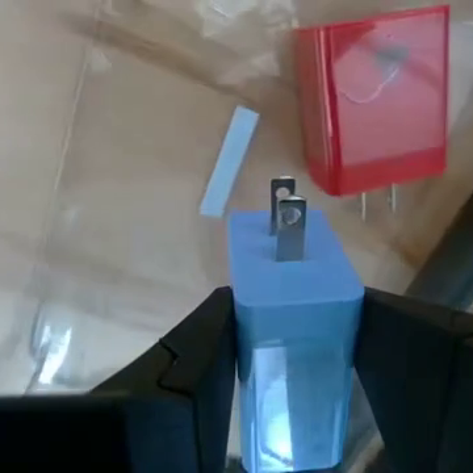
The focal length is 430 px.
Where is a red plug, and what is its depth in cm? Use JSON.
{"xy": [377, 97], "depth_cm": 14.3}
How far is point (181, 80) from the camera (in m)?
0.15
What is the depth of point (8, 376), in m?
0.19
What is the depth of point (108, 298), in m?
0.18
